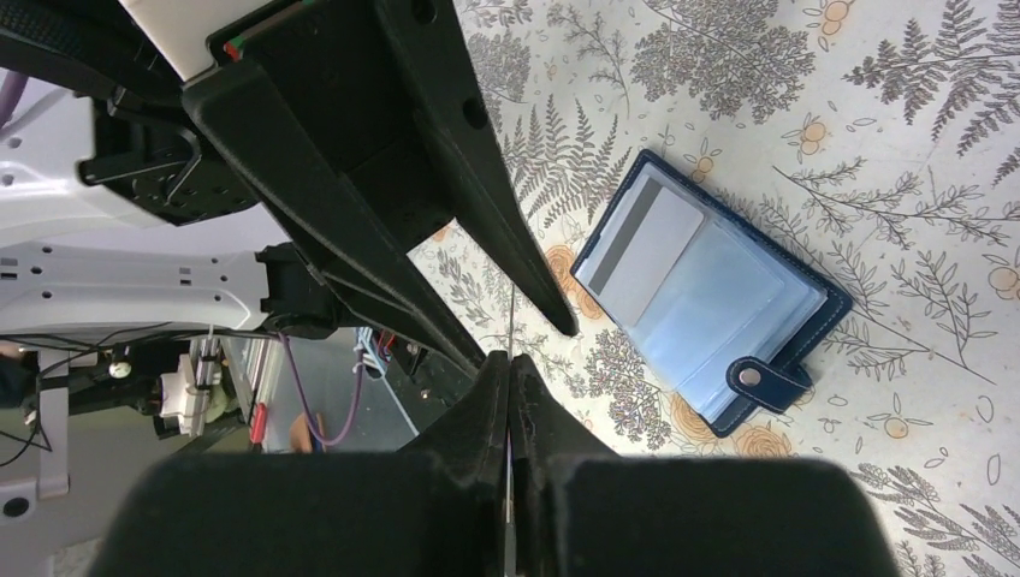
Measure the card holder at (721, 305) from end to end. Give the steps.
Actual size ≈ 16.9 cm
Endpoints: (595, 228), (811, 384)
Size in pixels = √((811 - 595)² + (384 - 228)²) = 266 px
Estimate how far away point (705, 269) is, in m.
0.30
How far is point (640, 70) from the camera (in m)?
0.35
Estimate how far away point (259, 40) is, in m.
0.13
